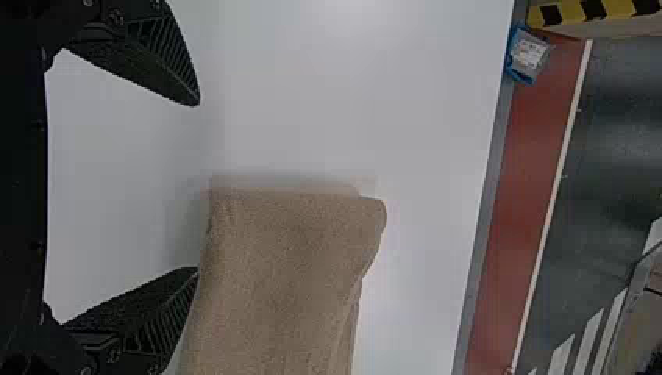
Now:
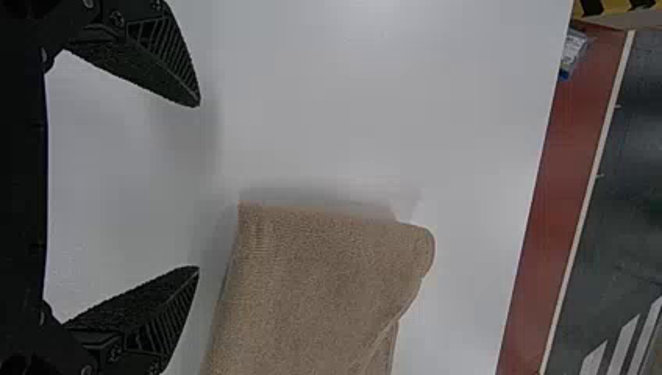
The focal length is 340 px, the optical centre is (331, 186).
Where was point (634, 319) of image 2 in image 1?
[599, 313]
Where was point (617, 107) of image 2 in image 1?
[578, 111]
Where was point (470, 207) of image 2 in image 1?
[428, 193]
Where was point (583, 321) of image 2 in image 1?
[551, 315]
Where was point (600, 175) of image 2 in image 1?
[564, 176]
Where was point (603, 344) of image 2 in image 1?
[570, 338]
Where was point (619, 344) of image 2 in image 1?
[585, 338]
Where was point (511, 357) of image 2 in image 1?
[484, 351]
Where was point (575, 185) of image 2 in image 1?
[541, 185]
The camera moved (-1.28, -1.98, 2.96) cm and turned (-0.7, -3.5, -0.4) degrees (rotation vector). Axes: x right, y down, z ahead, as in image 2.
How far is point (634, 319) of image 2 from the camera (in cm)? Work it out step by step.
Same point in image 1: (599, 313)
Lens distortion: small
Without the rotation = (599, 313) rotated by (0.7, 3.5, 0.4) degrees = (632, 317)
Disparity in x = 632 - 634 = -2 px, too small to triangulate
Depth ~ 415.5 cm
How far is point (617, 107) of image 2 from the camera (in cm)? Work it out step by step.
Same point in image 1: (578, 111)
Lens distortion: small
Without the rotation = (578, 111) rotated by (0.7, 3.5, 0.4) degrees = (613, 105)
Disparity in x = 613 - 617 = -4 px, too small to triangulate
Depth ~ 242.0 cm
